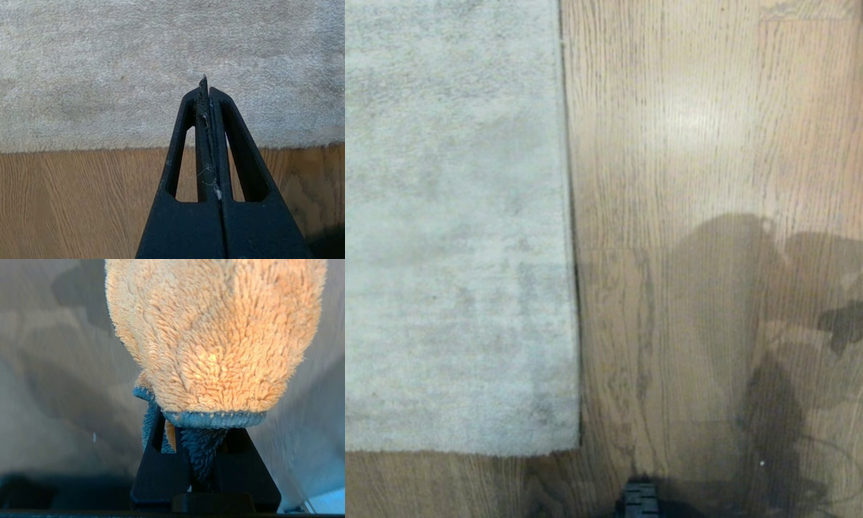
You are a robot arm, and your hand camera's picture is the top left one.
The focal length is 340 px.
Q1. Report the point-to-point distance between pixel (273, 115) and the rug at (105, 29). A rough figure will do.
A1. 26cm

Q2. I want to know how far pixel (273, 115) is from the camera. A rough figure will do.
A2. 47cm

Q3. Would you say the rug at (105, 29) or pixel (58, 188) is farther from the camera?
A3. pixel (58, 188)

Q4. How far away does pixel (290, 191) sit from the point where this was shot? A rough figure will do.
A4. 54cm

Q5. I want to know how far pixel (280, 6) is from the camera. A rough figure will do.
A5. 42cm

